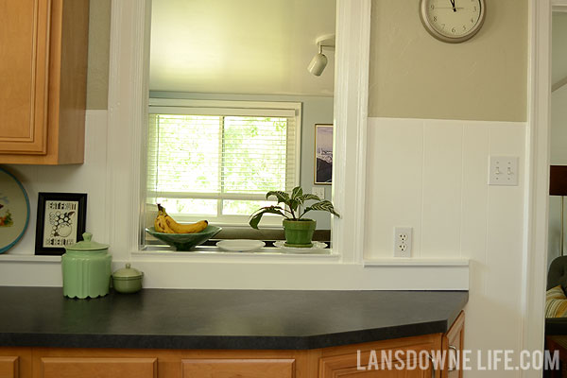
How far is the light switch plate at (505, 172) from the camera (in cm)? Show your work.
Edges: (488, 170), (518, 170)
Real size ≈ 11.9 cm
Apparent size = 518 - 488 = 30 px
Focal length ≈ 550 px
Depth = focal length · real size / apparent size = 550 · 11.9 / 30 = 218.2 cm
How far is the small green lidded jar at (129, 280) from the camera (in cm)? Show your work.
Edges: (111, 278), (143, 278)
Real size ≈ 11.1 cm
Apparent size = 143 - 111 = 32 px
Depth = focal length · real size / apparent size = 550 · 11.1 / 32 = 190.8 cm
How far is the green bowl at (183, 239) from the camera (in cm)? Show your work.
Edges: (146, 232), (221, 229)
Real size ≈ 29.5 cm
Apparent size = √((221 - 146)² + (232 - 229)²) = 75 px
Depth = focal length · real size / apparent size = 550 · 29.5 / 75 = 216.3 cm
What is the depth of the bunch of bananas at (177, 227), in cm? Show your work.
Edges: (157, 206), (208, 224)
Real size ≈ 21.9 cm
Apparent size = √((208 - 157)² + (224 - 206)²) = 54 px
Depth = focal length · real size / apparent size = 550 · 21.9 / 54 = 223.1 cm
